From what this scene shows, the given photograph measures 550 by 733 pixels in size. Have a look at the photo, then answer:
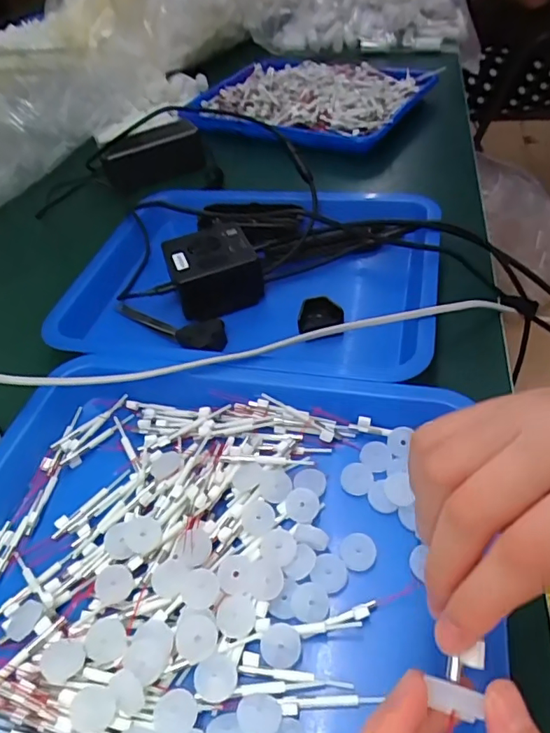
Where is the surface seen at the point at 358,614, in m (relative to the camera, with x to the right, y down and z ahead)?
(0.045, 0.135, 0.280)

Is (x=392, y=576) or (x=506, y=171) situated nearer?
(x=392, y=576)

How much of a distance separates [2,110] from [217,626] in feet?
2.097

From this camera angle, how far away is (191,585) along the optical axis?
0.282 m

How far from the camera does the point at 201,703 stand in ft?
0.837

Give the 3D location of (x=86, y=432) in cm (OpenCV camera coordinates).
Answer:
(-14.1, 5.0, 38.6)

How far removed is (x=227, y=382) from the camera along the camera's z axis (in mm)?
381

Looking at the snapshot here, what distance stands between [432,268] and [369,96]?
0.371 meters

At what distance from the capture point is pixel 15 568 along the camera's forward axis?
32.3 cm

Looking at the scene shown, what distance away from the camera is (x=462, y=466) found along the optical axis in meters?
0.175

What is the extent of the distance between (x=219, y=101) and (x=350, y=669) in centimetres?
74.5

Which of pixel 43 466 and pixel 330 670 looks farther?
pixel 43 466

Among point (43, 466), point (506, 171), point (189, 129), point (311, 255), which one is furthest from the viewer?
point (506, 171)

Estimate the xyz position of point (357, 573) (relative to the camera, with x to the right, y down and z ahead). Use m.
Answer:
(0.048, 0.120, 0.299)

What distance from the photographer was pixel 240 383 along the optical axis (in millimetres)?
379

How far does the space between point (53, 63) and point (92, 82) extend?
0.182 ft

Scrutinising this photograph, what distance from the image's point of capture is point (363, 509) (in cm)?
32.9

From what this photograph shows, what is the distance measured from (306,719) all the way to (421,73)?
2.869ft

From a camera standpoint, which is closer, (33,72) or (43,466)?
(43,466)

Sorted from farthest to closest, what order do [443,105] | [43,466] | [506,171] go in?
[506,171], [443,105], [43,466]

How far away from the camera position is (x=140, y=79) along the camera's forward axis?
0.772 metres

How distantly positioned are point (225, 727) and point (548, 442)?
0.202 m

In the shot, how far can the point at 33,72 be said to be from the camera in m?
0.669
